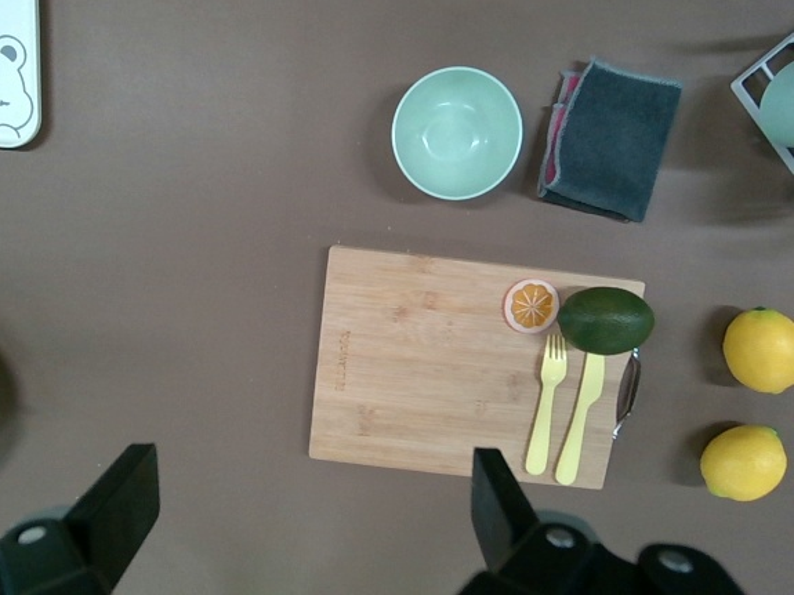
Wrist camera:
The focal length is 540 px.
side shift to align with the cutting board at column 427, row 380 = 9.1 centimeters right
fingertips to the cutting board at column 427, row 380 along approach axis = 39.7 centimeters
